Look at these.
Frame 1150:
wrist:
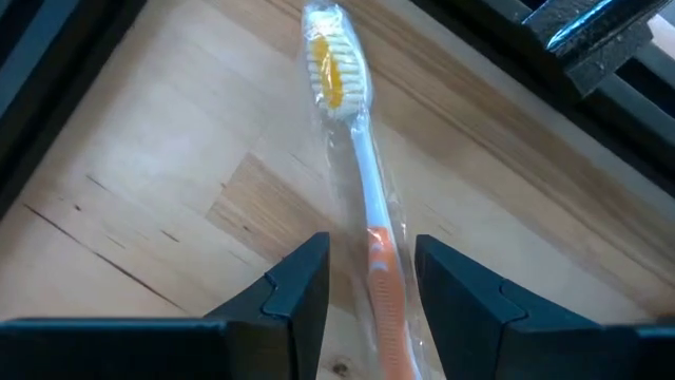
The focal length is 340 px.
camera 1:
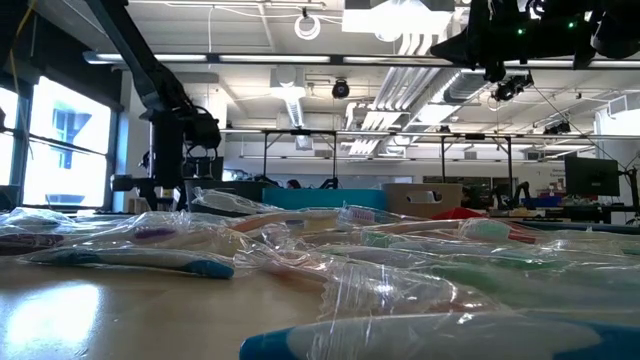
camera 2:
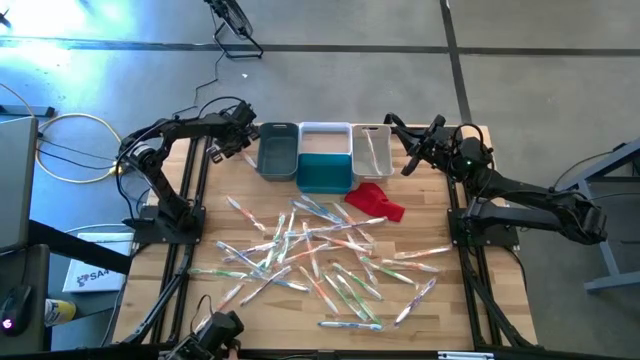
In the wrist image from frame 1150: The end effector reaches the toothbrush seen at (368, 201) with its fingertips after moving 0.002 metres to the left, 0.018 metres up and 0.001 metres back.
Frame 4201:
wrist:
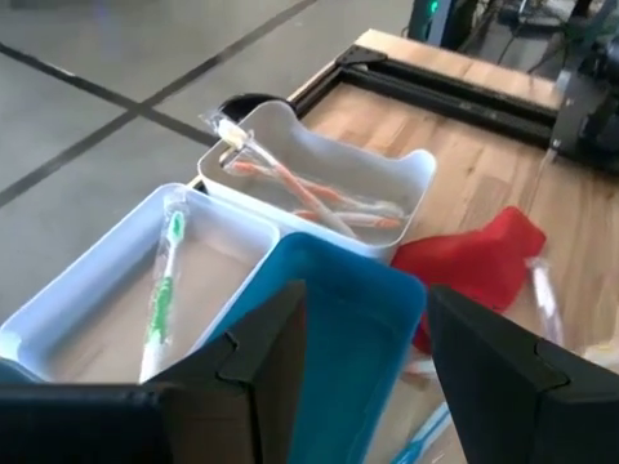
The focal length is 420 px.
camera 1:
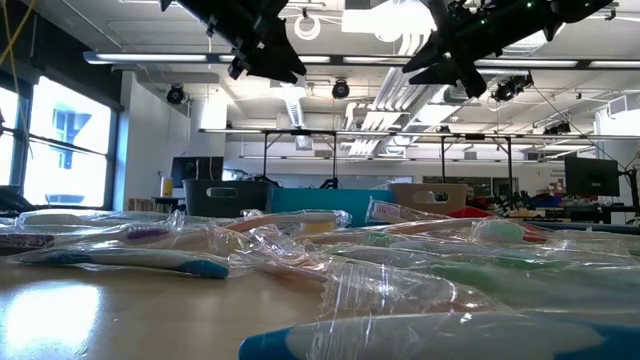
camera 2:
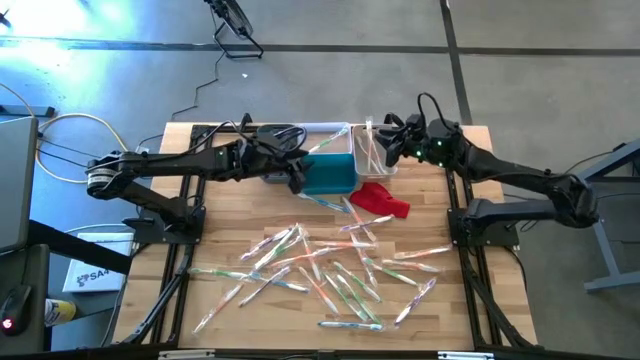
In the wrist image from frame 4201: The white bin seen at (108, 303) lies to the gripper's left.
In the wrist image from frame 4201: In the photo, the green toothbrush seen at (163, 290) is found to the left of the gripper.
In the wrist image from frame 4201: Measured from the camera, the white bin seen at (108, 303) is 0.360 metres away.
